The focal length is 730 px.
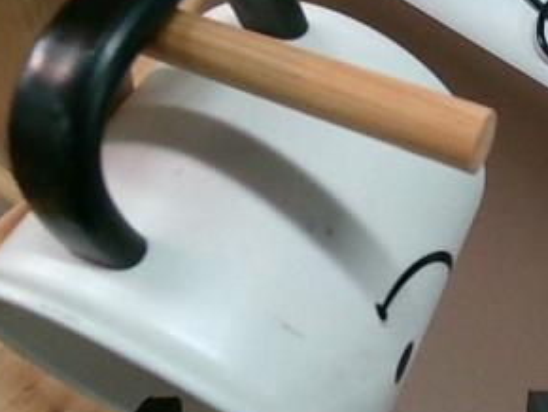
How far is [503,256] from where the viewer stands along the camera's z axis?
1.479 feet

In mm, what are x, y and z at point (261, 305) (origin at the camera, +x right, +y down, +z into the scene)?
(-2, 17, 130)

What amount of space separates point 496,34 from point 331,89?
18.21 inches

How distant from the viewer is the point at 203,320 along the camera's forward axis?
0.126 meters

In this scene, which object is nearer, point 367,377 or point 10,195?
point 367,377

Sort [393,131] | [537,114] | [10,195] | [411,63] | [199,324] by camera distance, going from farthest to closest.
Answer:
[537,114] > [10,195] > [411,63] > [199,324] > [393,131]

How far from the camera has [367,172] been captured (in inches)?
5.66

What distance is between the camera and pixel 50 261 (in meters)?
0.130

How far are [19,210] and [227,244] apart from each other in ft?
0.278

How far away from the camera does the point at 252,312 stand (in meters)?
0.129

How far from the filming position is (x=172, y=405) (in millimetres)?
158

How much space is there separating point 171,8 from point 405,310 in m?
0.075

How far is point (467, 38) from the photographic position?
1.667 ft

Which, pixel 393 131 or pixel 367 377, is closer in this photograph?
pixel 393 131

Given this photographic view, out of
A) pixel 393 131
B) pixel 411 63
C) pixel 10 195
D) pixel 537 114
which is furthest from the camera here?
pixel 537 114

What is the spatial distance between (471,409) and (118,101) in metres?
0.327

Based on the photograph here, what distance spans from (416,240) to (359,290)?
0.062 feet

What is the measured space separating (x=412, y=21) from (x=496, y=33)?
0.227 feet

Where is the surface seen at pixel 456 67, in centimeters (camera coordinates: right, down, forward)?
(12.8, -9.8, 50.0)

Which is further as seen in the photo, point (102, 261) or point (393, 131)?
point (102, 261)

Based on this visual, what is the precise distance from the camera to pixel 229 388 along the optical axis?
0.407 feet

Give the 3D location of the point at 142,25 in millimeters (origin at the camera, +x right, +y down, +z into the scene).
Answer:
(-20, -28, 114)

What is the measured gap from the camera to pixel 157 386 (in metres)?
0.181
